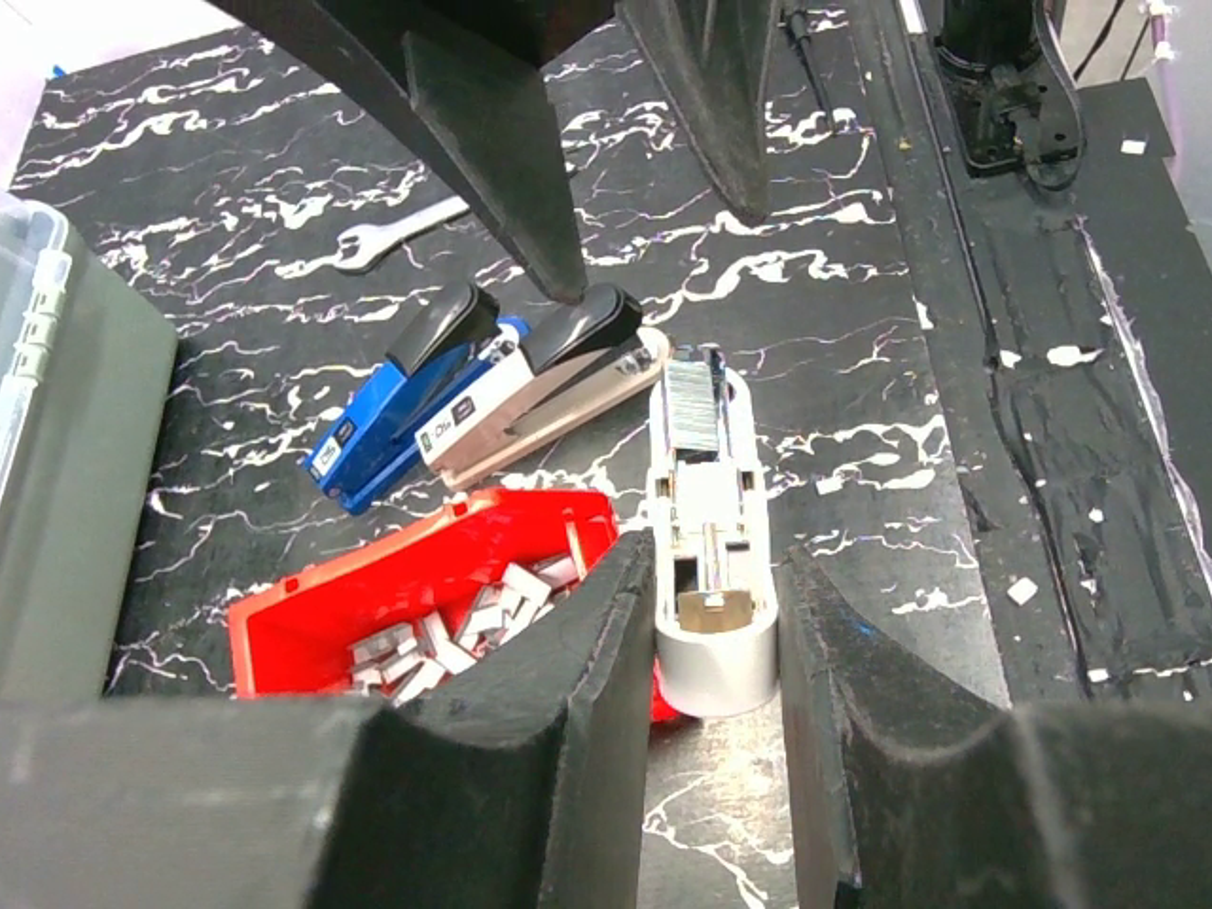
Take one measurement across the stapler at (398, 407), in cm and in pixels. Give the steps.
True size ≈ 14.5 cm
Edges: (325, 492), (493, 299)
Size in the image = √((493 − 325)² + (492 − 299)²) = 256 px
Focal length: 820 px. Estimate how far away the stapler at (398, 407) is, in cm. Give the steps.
Depth = focal length × true size ÷ size in the image = 820 × 14.5 ÷ 256 = 46.4 cm
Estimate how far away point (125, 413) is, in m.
0.504
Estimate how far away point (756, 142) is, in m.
0.197
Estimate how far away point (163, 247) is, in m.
0.615
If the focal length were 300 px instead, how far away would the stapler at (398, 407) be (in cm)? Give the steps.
Depth = focal length × true size ÷ size in the image = 300 × 14.5 ÷ 256 = 17.0 cm
